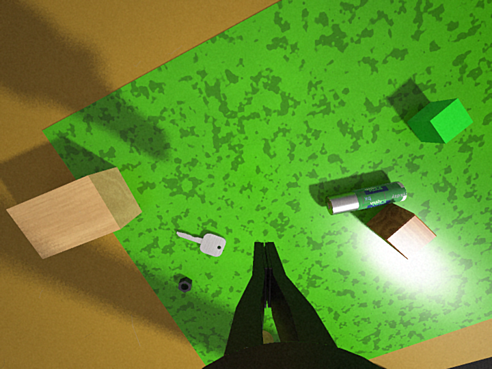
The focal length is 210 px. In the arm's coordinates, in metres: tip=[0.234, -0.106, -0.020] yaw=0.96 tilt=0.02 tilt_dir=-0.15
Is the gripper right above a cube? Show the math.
Cube: at (440, 121)
Spot straight below the gripper: (256, 210)
Gap right in the picture ≈ 0.140 m
Gap up in the picture ≈ 0.083 m
Picture right, in the arm's axes = (cos(yaw), sin(yaw)) = (cos(0.96), sin(0.96)) = (0.574, 0.819)
Picture up, in the arm's axes = (-sin(yaw), cos(yaw)) = (-0.819, 0.574)
Move = gap right × picture right + gap up × picture up = 0.140 × (0.574, 0.819) + 0.083 × (-0.819, 0.574) = (0.012, 0.162) m
Target = tip + move = (0.234, -0.106) + (0.012, 0.162) = (0.246, 0.056) m
Length of the move = √(0.012² + 0.162²) = 0.162 m
Lined up (within 0.02 m)? 0.162 ≥ 0.02, so no
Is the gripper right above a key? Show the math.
Key: at (207, 242)
Spot straight below the gripper: (256, 210)
Gap right in the picture ≈ -0.049 m
Gap up in the picture ≈ -0.032 m
Picture right, in the arm's axes = (cos(yaw), sin(yaw)) = (cos(0.96), sin(0.96)) = (0.574, 0.819)
Picture up, in the arm's axes = (-sin(yaw), cos(yaw)) = (-0.819, 0.574)
Move = gap right × picture right + gap up × picture up = -0.049 × (0.574, 0.819) + (-0.032) × (-0.819, 0.574) = (-0.002, -0.058) m
Target = tip + move = (0.234, -0.106) + (-0.002, -0.058) = (0.232, -0.164) m
Length of the move = √((-0.002)² + (-0.058)²) = 0.058 m
Lined up (within 0.02 m)? 0.058 ≥ 0.02, so no
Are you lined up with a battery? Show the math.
Battery: at (365, 197)
Spot straight below the gripper: (256, 210)
Gap right in the picture ≈ 0.095 m
Gap up in the picture ≈ 0.019 m
Picture right, in the arm's axes = (cos(yaw), sin(yaw)) = (cos(0.96), sin(0.96)) = (0.574, 0.819)
Picture up, in the arm's axes = (-sin(yaw), cos(yaw)) = (-0.819, 0.574)
Move = gap right × picture right + gap up × picture up = 0.095 × (0.574, 0.819) + 0.019 × (-0.819, 0.574) = (0.039, 0.089) m
Target = tip + move = (0.234, -0.106) + (0.039, 0.089) = (0.273, -0.017) m
Length of the move = √(0.039² + 0.089²) = 0.097 m
Lined up (within 0.02 m)? 0.097 ≥ 0.02, so no
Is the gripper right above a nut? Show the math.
Nut: at (184, 287)
Spot straight below the gripper: (256, 210)
Gap right in the picture ≈ -0.076 m
Gap up in the picture ≈ -0.086 m
Picture right, in the arm's axes = (cos(yaw), sin(yaw)) = (cos(0.96), sin(0.96)) = (0.574, 0.819)
Picture up, in the arm's axes = (-sin(yaw), cos(yaw)) = (-0.819, 0.574)
Move = gap right × picture right + gap up × picture up = -0.076 × (0.574, 0.819) + (-0.086) × (-0.819, 0.574) = (0.027, -0.112) m
Target = tip + move = (0.234, -0.106) + (0.027, -0.112) = (0.261, -0.218) m
Length of the move = √(0.027² + (-0.112)²) = 0.115 m
Lined up (within 0.02 m)? 0.115 ≥ 0.02, so no
